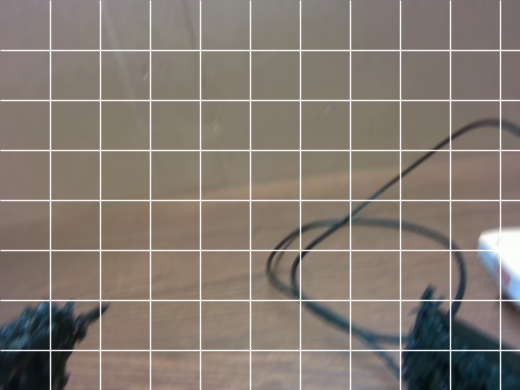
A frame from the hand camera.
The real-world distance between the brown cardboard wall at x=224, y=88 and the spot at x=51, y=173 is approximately 0.409 meters.
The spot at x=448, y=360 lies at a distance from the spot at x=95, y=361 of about 0.348 meters.
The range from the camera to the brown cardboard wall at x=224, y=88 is 0.585 meters.
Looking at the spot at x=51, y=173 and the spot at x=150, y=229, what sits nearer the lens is the spot at x=150, y=229.
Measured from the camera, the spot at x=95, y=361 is 0.335 meters away.
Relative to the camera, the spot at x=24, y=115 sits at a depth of 0.651 meters.
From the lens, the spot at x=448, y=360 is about 0.081 meters away.
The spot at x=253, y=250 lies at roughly 0.454 meters from the camera.
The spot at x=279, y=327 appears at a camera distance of 0.332 meters.
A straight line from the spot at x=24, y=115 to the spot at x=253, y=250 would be 0.537 meters long.
